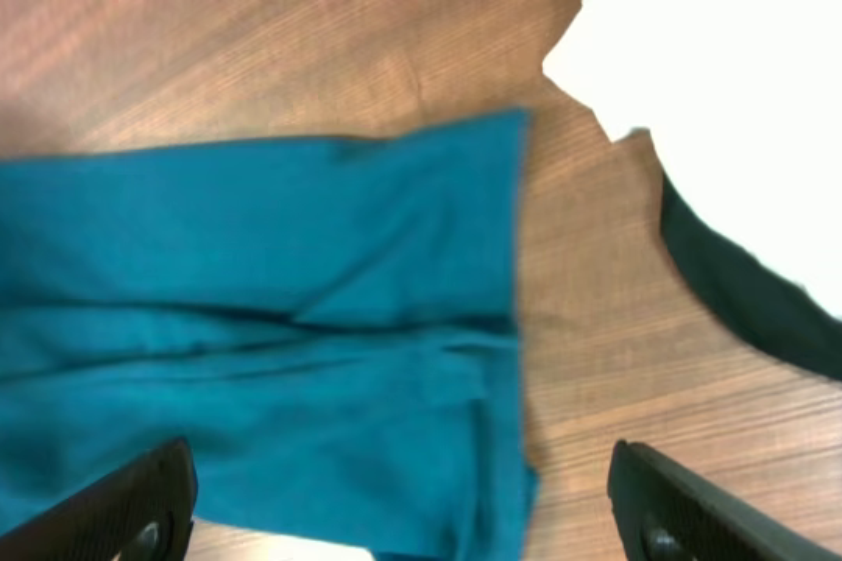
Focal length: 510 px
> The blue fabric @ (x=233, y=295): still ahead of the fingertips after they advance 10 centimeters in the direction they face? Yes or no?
yes
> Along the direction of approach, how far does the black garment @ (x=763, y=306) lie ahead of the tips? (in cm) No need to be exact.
13 centimeters
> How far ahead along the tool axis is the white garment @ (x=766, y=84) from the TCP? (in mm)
146 millimeters
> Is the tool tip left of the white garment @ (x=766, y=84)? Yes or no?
yes
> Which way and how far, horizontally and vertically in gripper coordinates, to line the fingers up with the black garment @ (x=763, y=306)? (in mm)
159 millimeters to the right, 35 millimeters down
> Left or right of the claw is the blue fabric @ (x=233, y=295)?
left
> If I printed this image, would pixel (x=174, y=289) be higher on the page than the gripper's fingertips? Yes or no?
yes
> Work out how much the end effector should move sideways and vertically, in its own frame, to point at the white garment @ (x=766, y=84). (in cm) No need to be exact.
14 centimeters to the right, 6 centimeters up
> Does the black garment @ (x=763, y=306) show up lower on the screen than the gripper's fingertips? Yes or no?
no
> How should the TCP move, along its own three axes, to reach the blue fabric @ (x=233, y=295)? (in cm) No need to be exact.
11 centimeters to the left, 7 centimeters down, 21 centimeters forward
